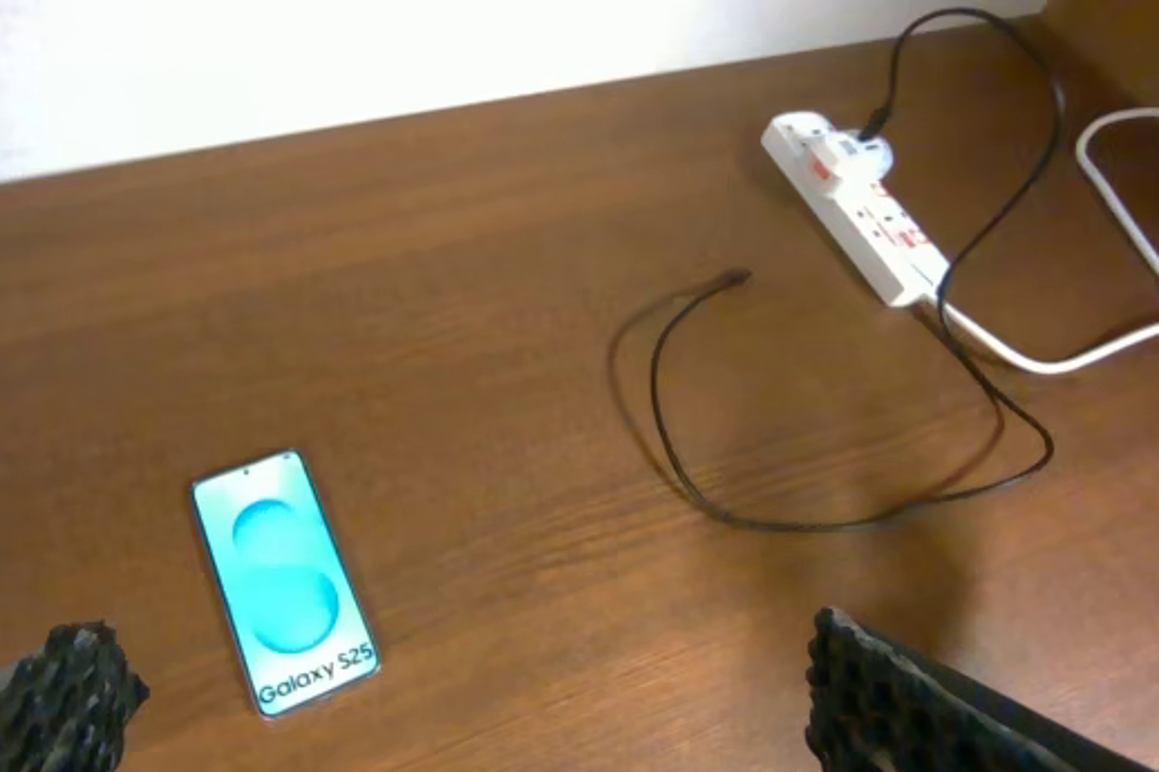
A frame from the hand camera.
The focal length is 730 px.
| the phone seen at column 291, row 607 span across | 69 millimeters. |
